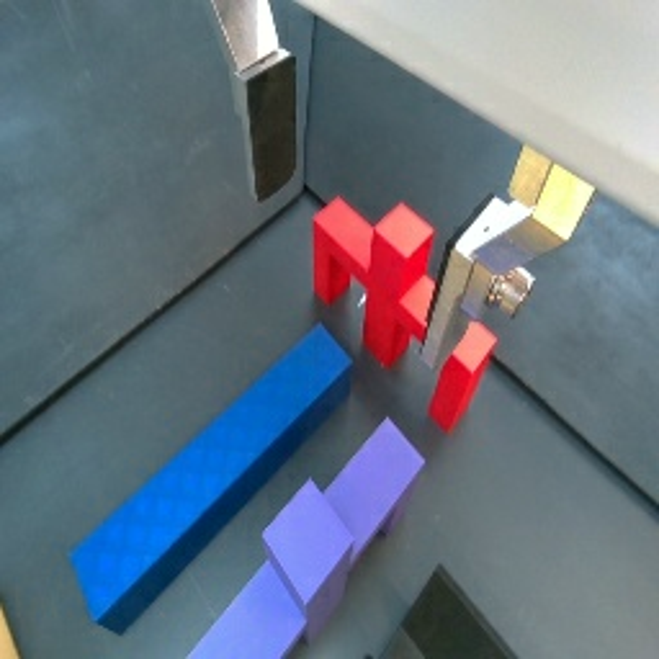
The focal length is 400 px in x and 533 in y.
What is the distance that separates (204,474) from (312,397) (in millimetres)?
83

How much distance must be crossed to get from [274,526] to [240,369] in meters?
0.172

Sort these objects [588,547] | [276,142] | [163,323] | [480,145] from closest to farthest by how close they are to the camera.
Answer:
[276,142], [588,547], [480,145], [163,323]

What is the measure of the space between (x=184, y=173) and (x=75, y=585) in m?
0.260

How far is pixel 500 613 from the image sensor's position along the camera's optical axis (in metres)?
0.259

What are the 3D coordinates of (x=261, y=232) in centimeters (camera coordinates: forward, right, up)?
(42.1, -6.3, 7.8)

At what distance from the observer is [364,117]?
0.406 metres

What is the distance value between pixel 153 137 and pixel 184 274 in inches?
3.66

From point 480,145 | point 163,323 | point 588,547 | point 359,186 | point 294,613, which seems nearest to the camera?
point 294,613

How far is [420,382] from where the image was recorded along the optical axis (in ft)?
1.114

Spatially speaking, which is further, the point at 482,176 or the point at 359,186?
the point at 359,186

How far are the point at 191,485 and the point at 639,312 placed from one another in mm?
329

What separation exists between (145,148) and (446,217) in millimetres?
275

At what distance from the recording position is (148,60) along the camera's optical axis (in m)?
0.349

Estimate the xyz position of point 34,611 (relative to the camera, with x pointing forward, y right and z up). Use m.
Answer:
(0.257, -0.185, -0.135)

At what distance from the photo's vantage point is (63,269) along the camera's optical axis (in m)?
0.320

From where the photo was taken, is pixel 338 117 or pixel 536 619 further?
pixel 338 117

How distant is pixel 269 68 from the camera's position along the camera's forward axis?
0.147 meters

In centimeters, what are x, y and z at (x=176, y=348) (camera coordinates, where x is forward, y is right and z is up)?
(35.2, -12.7, -1.1)

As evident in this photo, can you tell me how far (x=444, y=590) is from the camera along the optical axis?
9.22 inches

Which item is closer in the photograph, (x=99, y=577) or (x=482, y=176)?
(x=99, y=577)

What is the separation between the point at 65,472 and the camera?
0.300 meters

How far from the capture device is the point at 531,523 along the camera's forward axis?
0.938 ft
